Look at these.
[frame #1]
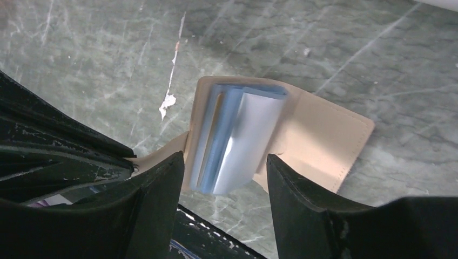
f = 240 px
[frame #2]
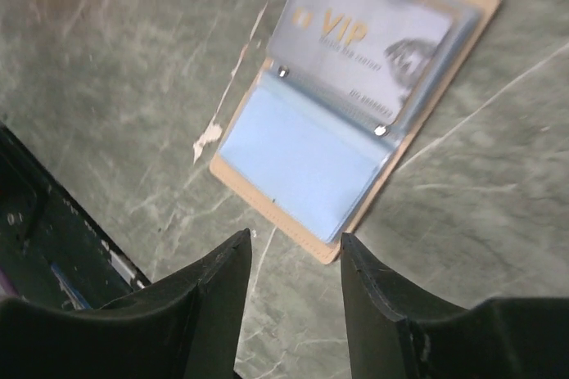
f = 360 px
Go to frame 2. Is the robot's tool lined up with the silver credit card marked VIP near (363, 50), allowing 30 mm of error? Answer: No
